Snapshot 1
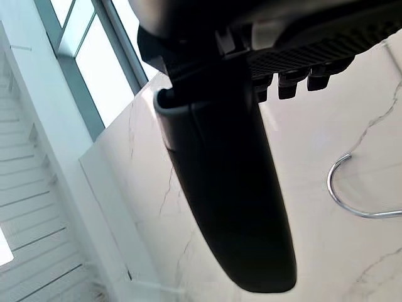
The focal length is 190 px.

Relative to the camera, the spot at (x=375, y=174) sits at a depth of 0.358 m.
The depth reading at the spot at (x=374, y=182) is 0.361 m.
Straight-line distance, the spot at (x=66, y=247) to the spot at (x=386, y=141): 1.942 m.
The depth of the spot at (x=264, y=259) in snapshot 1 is 0.062 m.
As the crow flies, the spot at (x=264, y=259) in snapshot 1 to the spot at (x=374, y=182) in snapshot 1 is 0.426 m.
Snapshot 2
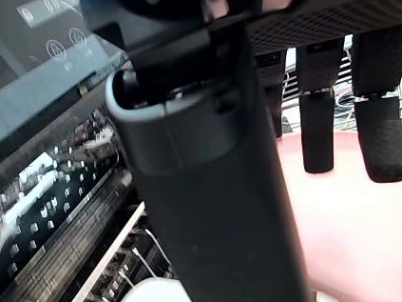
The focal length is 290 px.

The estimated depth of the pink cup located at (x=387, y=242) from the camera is 0.183 m.
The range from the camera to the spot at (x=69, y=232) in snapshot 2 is 0.281 m.
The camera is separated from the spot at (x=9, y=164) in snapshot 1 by 1.389 m.
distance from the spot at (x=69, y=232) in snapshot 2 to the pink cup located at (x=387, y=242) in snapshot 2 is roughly 0.269 m
